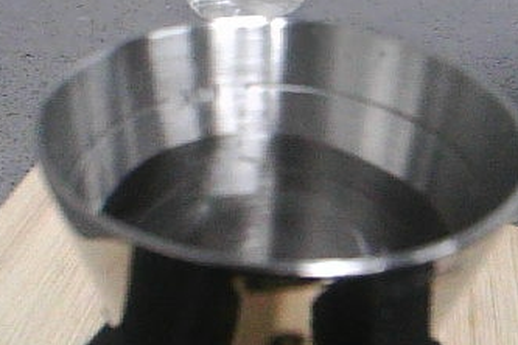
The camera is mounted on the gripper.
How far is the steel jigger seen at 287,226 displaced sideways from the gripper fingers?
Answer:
right 0.3 centimeters
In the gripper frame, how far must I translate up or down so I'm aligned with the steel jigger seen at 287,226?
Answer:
up 2.3 centimeters
